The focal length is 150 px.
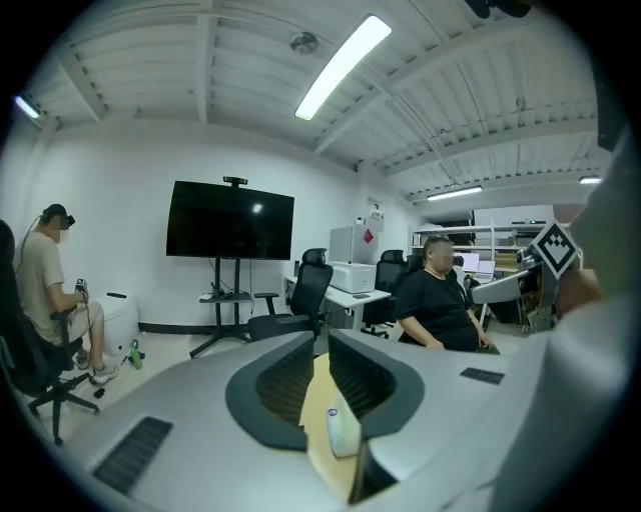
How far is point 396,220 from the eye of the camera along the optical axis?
445.0cm

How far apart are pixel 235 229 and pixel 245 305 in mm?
1232

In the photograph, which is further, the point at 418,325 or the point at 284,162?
the point at 284,162

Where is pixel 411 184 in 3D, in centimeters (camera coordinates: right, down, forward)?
(298.0, -239.5, 438.0)

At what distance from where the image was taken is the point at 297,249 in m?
2.73

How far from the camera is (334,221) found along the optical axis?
3179 mm

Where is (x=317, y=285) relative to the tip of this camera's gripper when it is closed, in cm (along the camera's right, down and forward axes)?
(-5.5, 25.2, 138.1)

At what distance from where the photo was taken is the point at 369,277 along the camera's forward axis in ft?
5.72

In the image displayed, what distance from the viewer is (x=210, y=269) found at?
1893 millimetres

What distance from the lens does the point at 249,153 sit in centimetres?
219.7

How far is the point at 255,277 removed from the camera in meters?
2.29

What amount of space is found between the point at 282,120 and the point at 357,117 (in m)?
1.37

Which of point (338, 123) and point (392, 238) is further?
point (392, 238)

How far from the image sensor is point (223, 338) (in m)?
1.77

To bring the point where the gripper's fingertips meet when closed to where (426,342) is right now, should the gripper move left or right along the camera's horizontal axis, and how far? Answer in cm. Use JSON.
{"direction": "right", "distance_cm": 67.7}

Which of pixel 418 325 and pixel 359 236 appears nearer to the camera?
pixel 418 325

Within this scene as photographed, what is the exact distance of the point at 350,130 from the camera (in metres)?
2.47

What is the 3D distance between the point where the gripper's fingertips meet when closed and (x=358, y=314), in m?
1.66

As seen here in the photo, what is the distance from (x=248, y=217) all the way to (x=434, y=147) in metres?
3.48

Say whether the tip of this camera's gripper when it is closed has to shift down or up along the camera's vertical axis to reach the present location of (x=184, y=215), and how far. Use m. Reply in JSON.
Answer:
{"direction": "up", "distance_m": 0.521}

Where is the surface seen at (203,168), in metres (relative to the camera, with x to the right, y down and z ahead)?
(-1.868, -1.370, 1.808)

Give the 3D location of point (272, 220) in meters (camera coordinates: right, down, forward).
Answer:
(-0.662, -0.465, 1.924)

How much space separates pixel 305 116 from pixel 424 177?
13.287 ft

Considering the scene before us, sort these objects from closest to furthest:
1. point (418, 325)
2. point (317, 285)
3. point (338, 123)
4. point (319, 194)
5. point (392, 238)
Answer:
point (418, 325) → point (317, 285) → point (338, 123) → point (319, 194) → point (392, 238)

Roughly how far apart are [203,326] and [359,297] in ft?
7.45

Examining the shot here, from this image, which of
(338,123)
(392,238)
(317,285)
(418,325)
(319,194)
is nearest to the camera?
(418,325)

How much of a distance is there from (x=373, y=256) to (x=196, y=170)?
3.37 metres
